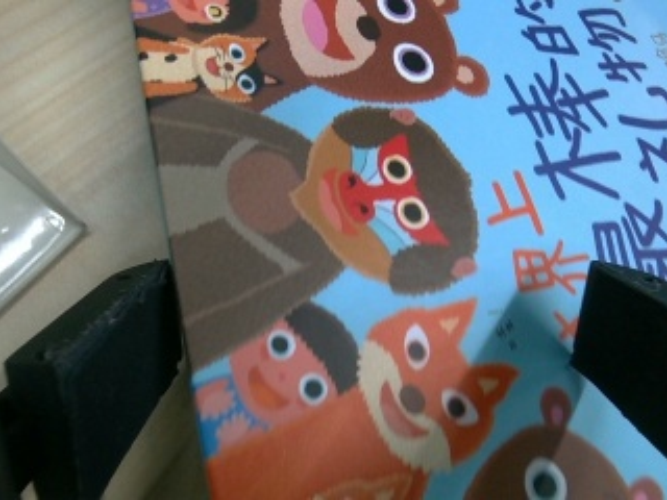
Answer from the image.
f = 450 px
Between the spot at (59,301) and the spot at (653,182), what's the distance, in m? 0.159 meters
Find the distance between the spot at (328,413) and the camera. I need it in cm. 8.2 centimeters
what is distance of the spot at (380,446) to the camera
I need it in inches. 3.2 inches
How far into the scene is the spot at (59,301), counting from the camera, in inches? 4.3 inches
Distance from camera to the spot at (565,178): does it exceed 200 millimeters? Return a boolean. false
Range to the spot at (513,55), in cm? 12.7 centimeters
